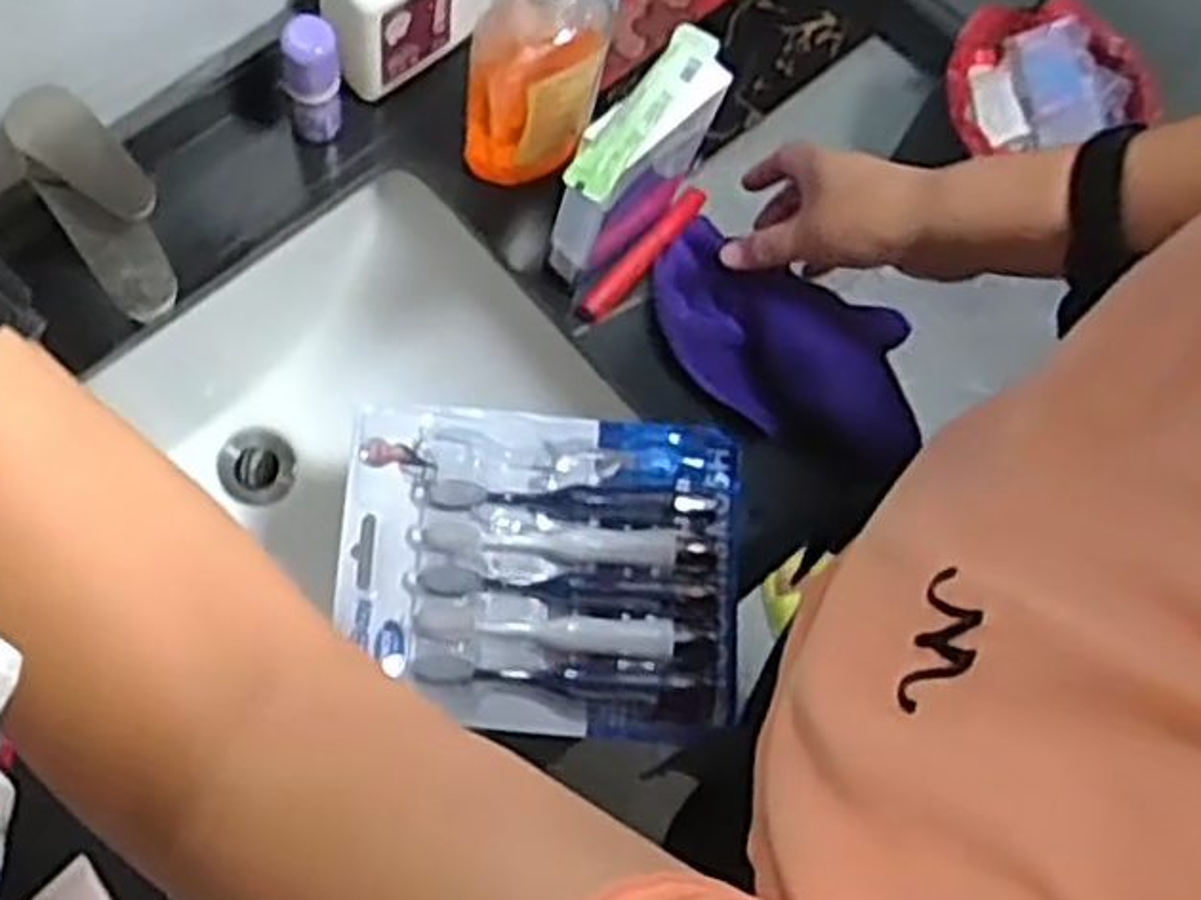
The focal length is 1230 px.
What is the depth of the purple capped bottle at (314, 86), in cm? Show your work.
Edge pixels: (308, 13), (314, 144)
Actual span ~ 8.4 cm
Span in the image = sqrt((314 - 308)**2 + (144 - 13)**2) = 131 px
Depth = focal length * actual span / span in the image = 1230 * 8.4 / 131 = 78.9 cm
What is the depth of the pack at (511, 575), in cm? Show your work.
Edge pixels: (334, 575), (736, 575)
Actual span ~ 23.9 cm
Span in the image = 736 - 334 = 402 px
Depth = focal length * actual span / span in the image = 1230 * 23.9 / 402 = 73.1 cm
